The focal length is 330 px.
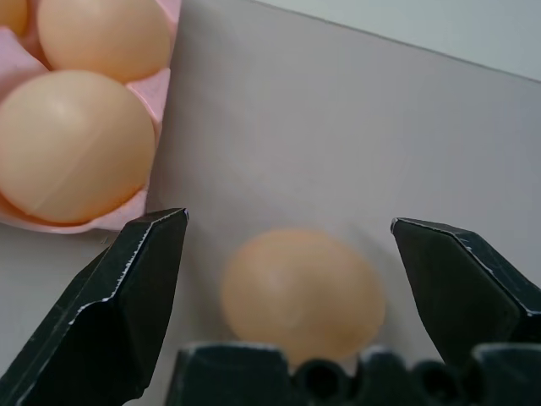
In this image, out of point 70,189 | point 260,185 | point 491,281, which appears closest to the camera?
point 491,281

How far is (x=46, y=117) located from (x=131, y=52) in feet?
0.12

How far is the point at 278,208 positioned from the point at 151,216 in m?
0.05

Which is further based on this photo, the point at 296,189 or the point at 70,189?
the point at 296,189

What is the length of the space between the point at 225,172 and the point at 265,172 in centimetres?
1.6

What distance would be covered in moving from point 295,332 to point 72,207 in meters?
0.07

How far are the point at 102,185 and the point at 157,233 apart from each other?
0.03m

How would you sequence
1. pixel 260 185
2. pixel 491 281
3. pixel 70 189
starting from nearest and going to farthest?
pixel 491 281, pixel 70 189, pixel 260 185

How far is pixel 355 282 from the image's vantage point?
9.3 centimetres

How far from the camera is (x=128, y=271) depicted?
6.1 cm

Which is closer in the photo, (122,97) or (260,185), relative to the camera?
(122,97)

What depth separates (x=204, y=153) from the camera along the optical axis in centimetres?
13.1

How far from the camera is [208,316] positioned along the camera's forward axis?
10.3 centimetres

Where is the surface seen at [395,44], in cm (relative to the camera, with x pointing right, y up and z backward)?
(7.8, 9.6, -20.2)

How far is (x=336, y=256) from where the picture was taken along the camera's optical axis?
0.302 feet

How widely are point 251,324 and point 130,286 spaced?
0.130 ft

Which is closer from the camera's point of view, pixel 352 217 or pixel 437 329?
pixel 437 329

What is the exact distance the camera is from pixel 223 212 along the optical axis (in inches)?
4.77

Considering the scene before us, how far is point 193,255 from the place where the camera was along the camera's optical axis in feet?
0.36

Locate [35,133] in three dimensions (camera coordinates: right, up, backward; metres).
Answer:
(-0.058, 0.017, -0.082)

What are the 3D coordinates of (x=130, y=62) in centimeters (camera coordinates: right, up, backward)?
(-4.4, 4.6, -10.8)

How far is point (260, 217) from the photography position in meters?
0.12

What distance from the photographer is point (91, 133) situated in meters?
0.09
